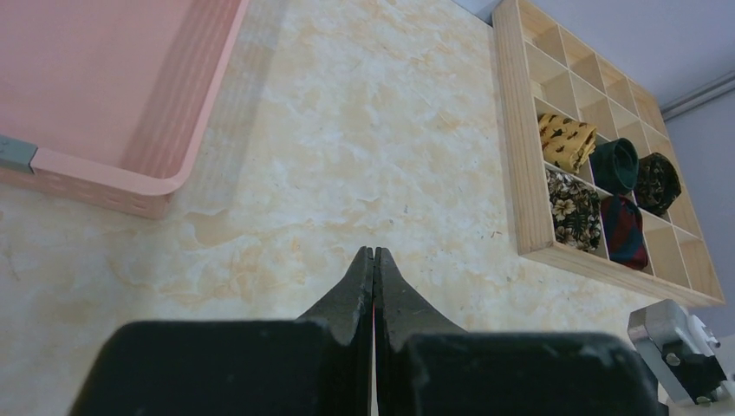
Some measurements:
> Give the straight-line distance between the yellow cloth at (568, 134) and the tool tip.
About 17.7 in straight-line.
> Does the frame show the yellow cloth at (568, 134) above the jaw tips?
Yes.
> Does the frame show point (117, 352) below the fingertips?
Yes.
